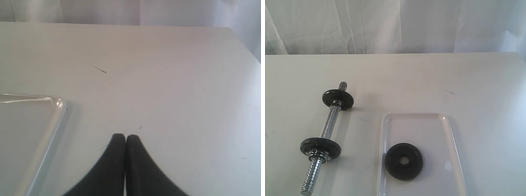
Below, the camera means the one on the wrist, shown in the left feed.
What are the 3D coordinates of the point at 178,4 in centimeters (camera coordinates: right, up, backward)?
(14.3, 27.7, -68.9)

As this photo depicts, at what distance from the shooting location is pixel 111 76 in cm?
47.7

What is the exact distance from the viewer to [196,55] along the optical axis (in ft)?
1.81

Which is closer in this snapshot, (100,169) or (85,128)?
(100,169)

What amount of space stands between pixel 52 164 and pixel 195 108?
238 millimetres

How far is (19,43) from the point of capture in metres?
0.60

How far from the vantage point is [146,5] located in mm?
691

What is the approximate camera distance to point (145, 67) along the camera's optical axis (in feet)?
1.66

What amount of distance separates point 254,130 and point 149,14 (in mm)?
480

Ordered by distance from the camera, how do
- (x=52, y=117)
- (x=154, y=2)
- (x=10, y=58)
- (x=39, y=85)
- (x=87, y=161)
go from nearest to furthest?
(x=87, y=161), (x=52, y=117), (x=39, y=85), (x=10, y=58), (x=154, y=2)

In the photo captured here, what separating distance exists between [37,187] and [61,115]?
4.93 inches

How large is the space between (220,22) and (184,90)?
396 millimetres

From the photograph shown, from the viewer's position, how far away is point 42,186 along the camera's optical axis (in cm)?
28.2

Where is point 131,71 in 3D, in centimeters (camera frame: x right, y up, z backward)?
(0.2, 5.6, -49.3)

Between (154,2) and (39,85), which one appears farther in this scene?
(154,2)

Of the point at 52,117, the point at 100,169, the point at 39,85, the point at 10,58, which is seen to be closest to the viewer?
the point at 100,169

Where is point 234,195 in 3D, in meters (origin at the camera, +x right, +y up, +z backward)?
(0.117, -0.110, -0.275)

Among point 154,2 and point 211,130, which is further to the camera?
point 154,2

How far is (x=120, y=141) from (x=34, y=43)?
576mm

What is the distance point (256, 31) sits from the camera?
2.423ft

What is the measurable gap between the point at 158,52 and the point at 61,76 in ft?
0.78

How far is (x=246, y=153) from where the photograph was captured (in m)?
0.32

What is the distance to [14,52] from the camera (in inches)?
22.00
